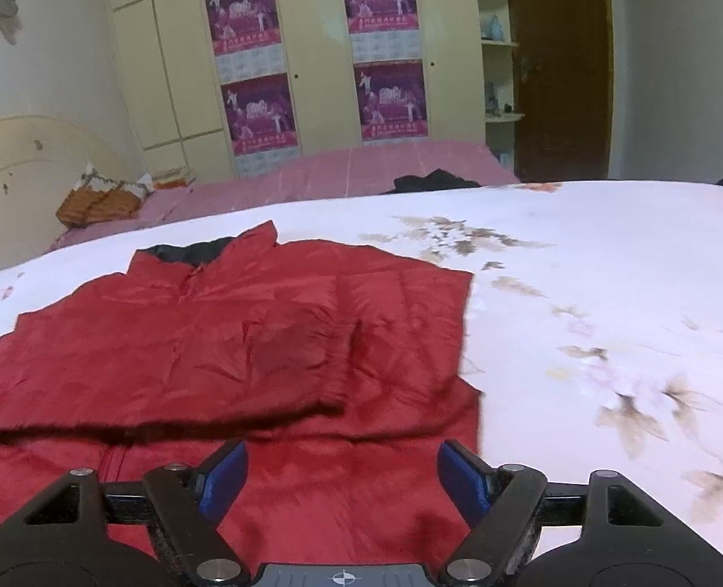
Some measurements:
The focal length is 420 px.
What's the distance to the spot at (473, 169) from the camera position, in centimetres? Round it. Write numbers in words. One hundred fifty-four centimetres
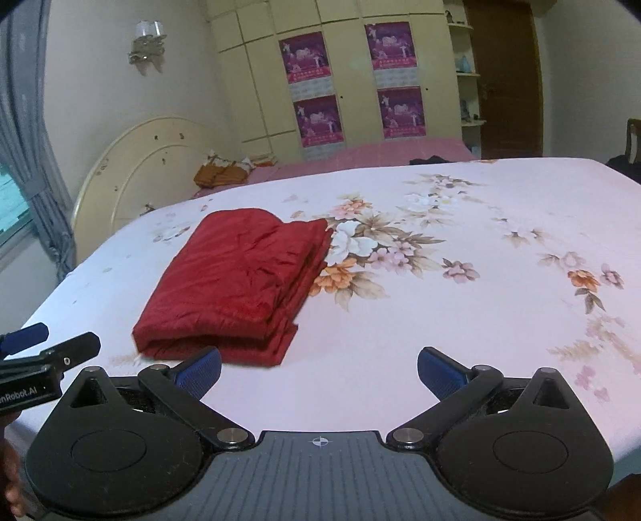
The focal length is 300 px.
What's the distance to the spot at (506, 57) from the camera position, in centimetres? Round it. Write numbers in words. Two hundred one centimetres
